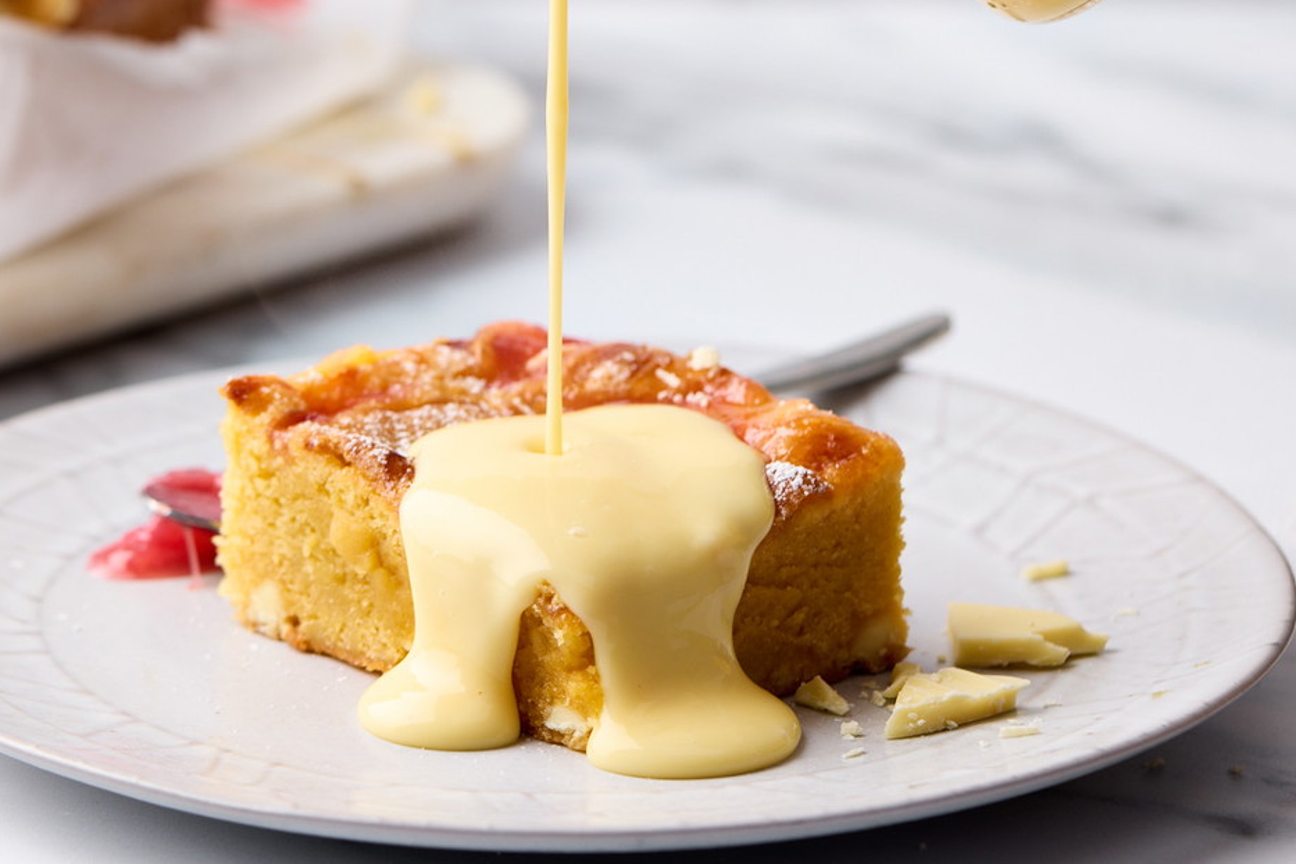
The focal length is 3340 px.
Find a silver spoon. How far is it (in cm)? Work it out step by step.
Pixel: (779, 379)
Endpoints: (159, 513), (946, 327)
Size in the image = √((946 - 159)² + (513 - 327)²) = 809 px
Real size ≈ 13.1 cm
Distance from the camera = focal length · real size / size in the image = 3340 · 13.1 / 809 = 54.1 cm
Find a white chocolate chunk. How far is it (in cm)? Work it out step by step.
Pixel: (1014, 635)
Endpoints: (948, 631), (1107, 642)
Size in the image = √((1107 - 948)² + (642 - 631)²) = 159 px
Real size ≈ 2.2 cm
Distance from the camera = focal length · real size / size in the image = 3340 · 2.2 / 159 = 46.2 cm
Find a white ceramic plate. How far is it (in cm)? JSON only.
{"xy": [306, 753], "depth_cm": 44.0}
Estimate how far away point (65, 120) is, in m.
0.66
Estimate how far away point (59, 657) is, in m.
0.47
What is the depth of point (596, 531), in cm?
44.0
